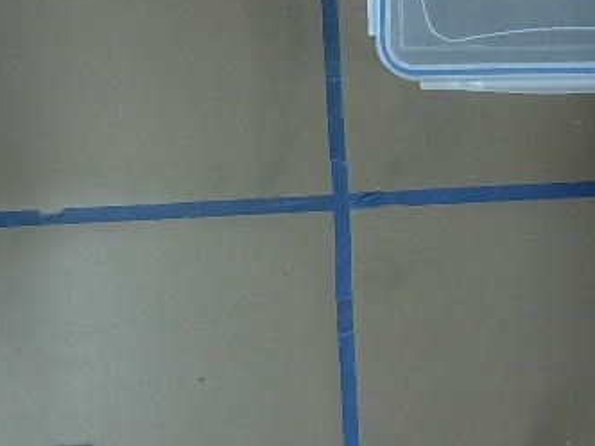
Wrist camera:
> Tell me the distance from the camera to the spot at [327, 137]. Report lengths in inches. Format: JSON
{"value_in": 20.5}
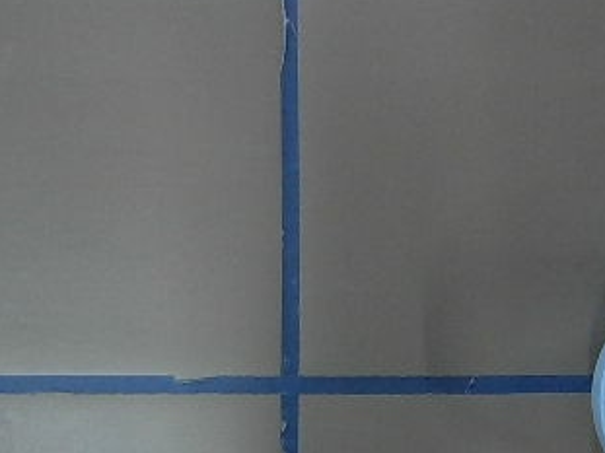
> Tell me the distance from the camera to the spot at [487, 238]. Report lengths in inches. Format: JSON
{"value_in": 20.4}
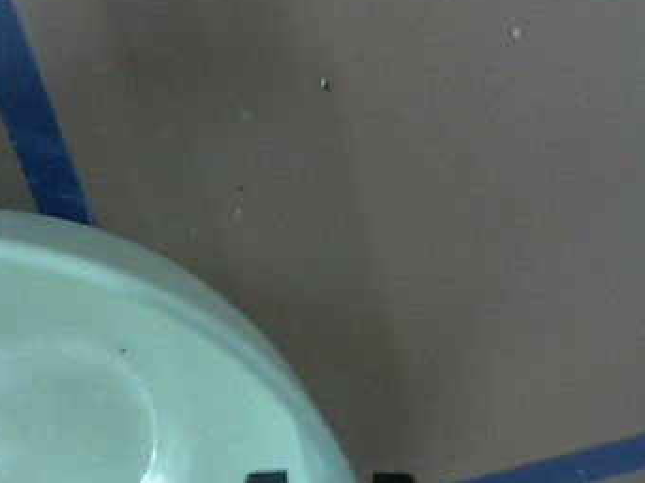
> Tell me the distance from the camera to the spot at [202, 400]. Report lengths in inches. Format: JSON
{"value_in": 7.4}
